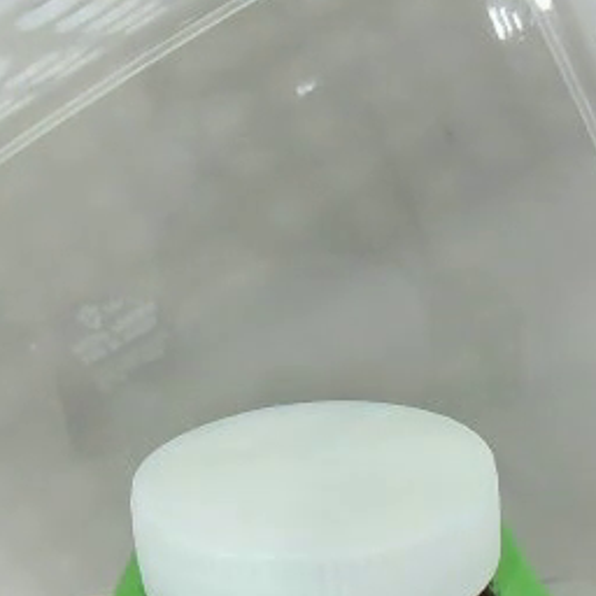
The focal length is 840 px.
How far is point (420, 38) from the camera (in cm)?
13.0
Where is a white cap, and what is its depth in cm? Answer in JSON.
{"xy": [320, 527], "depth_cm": 11.7}
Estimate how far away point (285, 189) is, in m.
0.139
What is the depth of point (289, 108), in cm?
13.3
